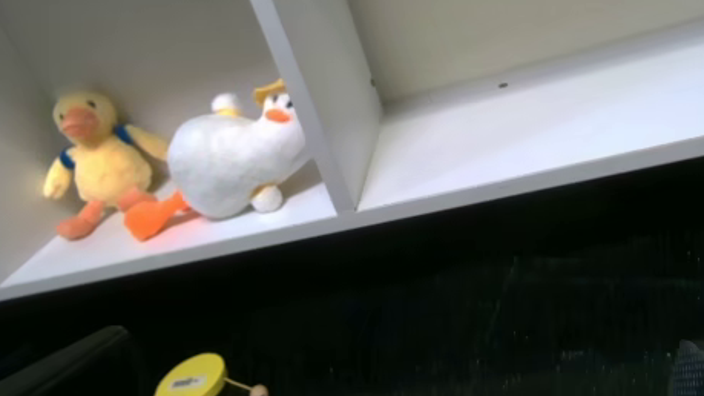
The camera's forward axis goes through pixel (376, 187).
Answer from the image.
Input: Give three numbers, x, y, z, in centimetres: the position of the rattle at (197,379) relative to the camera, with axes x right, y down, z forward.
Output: (-12.5, 13.5, 35.0)
